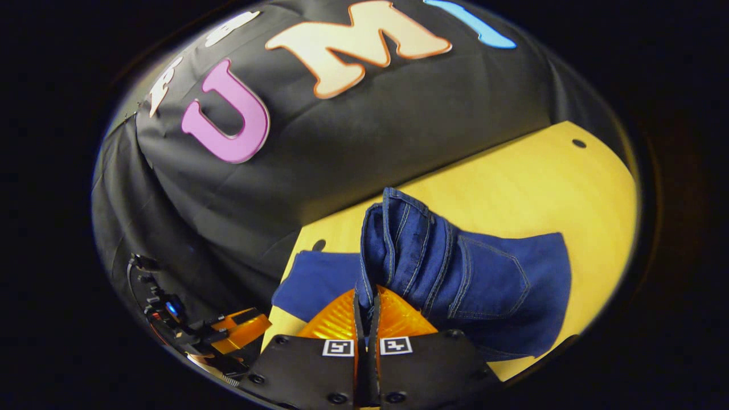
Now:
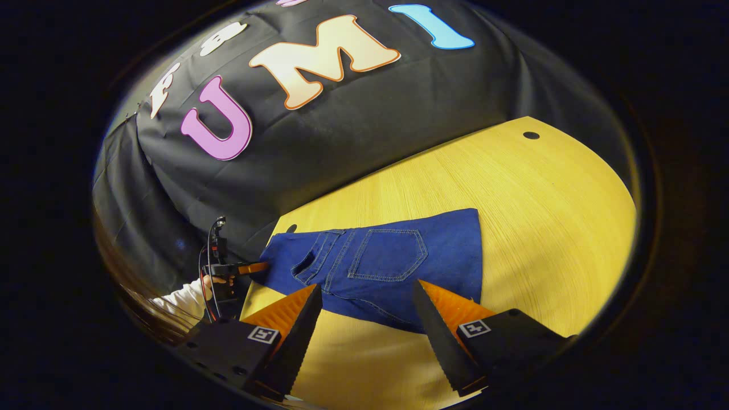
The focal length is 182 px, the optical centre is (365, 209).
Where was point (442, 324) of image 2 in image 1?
on the gripper
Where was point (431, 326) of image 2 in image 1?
on the gripper
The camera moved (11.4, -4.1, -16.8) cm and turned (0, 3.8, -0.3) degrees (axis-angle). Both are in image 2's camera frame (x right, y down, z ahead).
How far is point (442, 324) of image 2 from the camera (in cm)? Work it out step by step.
Same point in image 1: it moves with the camera, so can't triangulate
Depth ≈ 7.8 cm
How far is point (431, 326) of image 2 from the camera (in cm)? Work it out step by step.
Same point in image 1: it moves with the camera, so can't triangulate
Depth ≈ 8.7 cm
